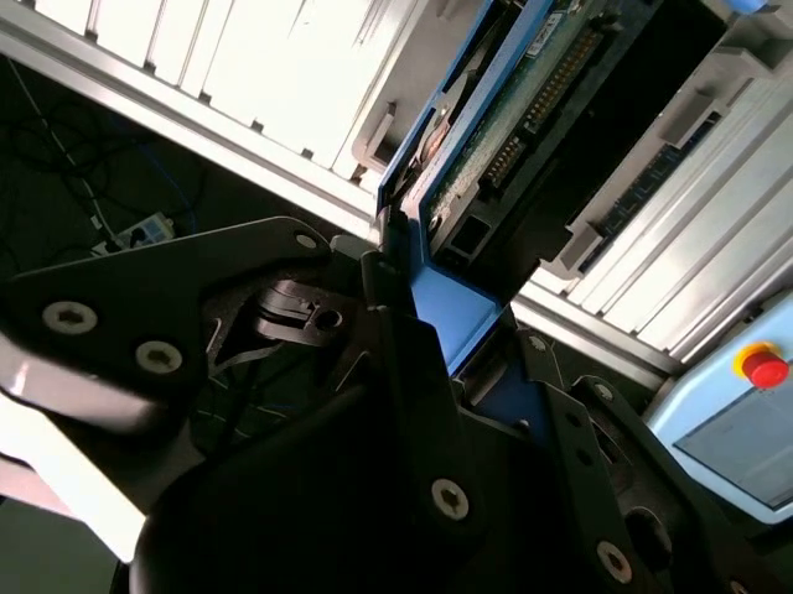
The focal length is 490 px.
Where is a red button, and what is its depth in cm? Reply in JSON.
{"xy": [766, 370], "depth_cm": 38.6}
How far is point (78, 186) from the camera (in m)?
1.224
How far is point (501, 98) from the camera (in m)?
0.138
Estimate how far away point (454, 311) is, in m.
0.130
